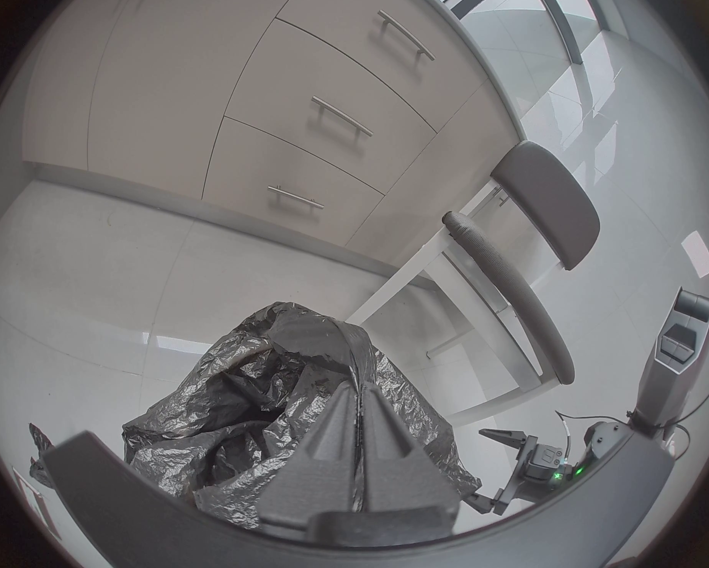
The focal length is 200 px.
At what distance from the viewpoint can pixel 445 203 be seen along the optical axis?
0.61 m

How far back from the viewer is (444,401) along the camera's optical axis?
652 mm

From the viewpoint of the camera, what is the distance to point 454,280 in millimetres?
281

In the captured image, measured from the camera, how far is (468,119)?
37.9 cm

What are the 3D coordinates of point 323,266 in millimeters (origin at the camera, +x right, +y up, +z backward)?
(-115, 63, -724)

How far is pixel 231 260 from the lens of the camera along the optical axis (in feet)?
1.64

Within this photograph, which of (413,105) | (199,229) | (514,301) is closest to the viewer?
(514,301)

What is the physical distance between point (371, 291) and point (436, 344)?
15.65 inches

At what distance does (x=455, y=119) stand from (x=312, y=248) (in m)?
0.60

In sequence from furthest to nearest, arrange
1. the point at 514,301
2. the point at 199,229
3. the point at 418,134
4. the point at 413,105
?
the point at 199,229 > the point at 418,134 > the point at 413,105 > the point at 514,301

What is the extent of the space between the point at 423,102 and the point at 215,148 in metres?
0.48

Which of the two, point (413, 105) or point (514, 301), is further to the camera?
point (413, 105)

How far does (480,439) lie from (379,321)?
691 mm

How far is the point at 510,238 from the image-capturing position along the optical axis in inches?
33.30

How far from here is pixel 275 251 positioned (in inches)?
24.59

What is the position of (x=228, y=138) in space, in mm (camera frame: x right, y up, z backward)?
(-272, 312, -319)

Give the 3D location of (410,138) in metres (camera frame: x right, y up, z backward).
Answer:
(0.139, 0.361, -0.414)

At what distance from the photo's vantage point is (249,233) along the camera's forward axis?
23.52 inches

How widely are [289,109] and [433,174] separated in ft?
1.37

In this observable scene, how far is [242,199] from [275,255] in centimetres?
21.2

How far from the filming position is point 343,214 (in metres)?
0.56

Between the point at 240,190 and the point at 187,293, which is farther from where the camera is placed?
the point at 240,190

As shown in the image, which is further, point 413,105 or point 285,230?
point 285,230
